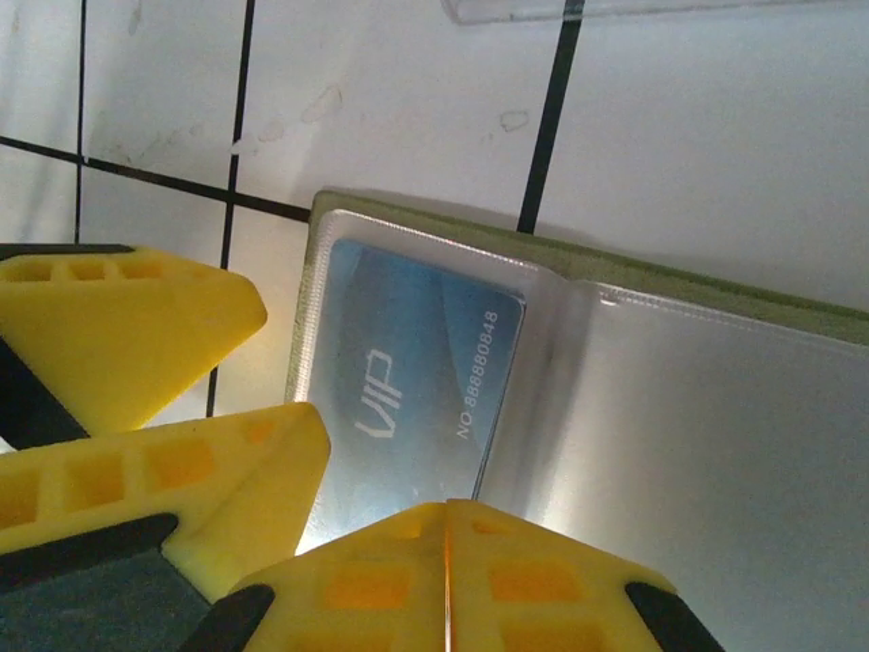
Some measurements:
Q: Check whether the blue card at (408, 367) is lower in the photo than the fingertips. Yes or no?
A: no
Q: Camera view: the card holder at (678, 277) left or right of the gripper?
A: right
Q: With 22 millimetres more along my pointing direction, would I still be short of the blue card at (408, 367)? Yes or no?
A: yes
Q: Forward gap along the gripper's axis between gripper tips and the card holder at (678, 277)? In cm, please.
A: 2.3
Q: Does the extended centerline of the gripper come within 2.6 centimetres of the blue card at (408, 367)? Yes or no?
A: yes
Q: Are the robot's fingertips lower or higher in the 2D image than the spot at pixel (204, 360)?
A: lower
